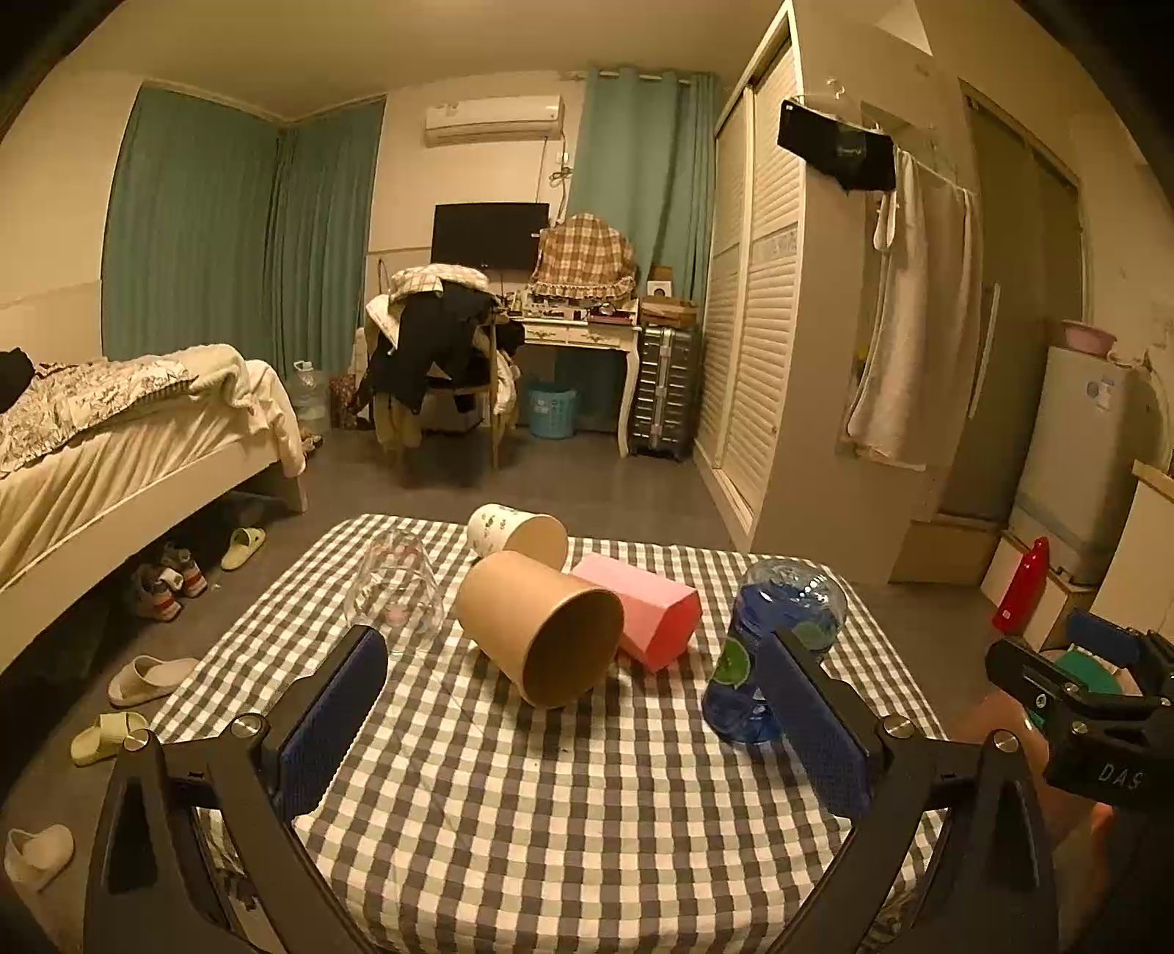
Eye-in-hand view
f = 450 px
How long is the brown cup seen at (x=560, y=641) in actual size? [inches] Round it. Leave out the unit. 5
